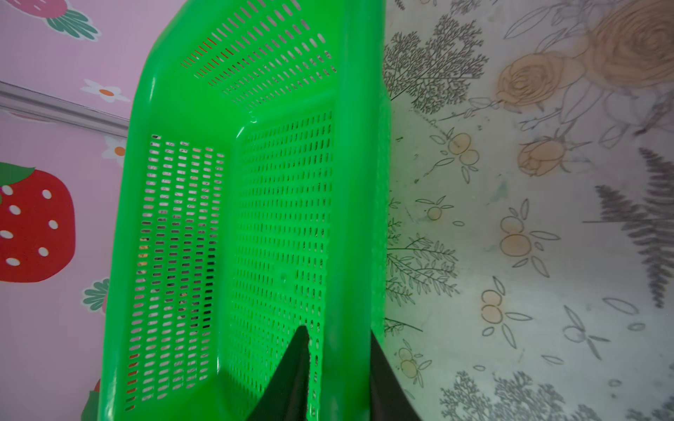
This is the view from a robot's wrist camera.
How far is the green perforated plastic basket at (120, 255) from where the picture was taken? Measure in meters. 0.184
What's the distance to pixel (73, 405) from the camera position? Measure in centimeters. 41.7
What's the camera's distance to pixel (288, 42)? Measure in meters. 0.157
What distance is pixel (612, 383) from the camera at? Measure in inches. 4.0
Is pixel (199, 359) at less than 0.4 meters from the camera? Yes.
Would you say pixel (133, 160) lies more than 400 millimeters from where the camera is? No.
